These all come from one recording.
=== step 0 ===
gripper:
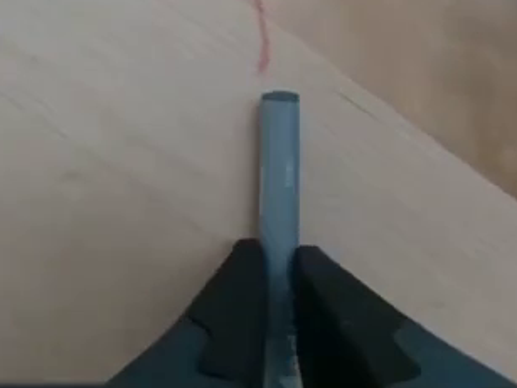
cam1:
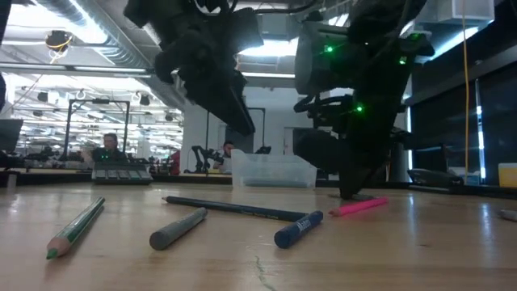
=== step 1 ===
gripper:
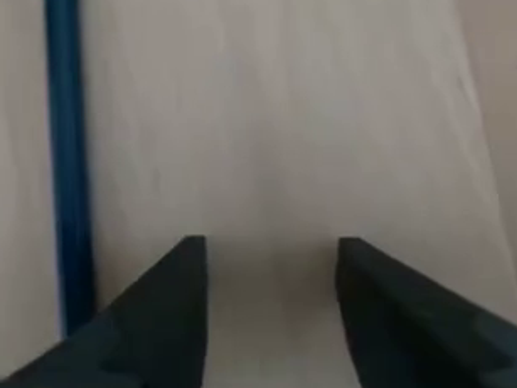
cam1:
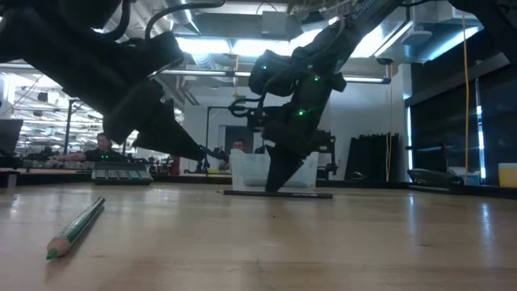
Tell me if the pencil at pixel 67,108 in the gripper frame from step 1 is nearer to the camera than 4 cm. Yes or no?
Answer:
No
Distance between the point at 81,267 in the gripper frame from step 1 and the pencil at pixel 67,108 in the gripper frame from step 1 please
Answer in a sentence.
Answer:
The point at 81,267 in the gripper frame from step 1 and the pencil at pixel 67,108 in the gripper frame from step 1 sit about 3.2 cm from each other.
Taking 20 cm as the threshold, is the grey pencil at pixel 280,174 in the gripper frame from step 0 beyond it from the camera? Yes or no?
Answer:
No
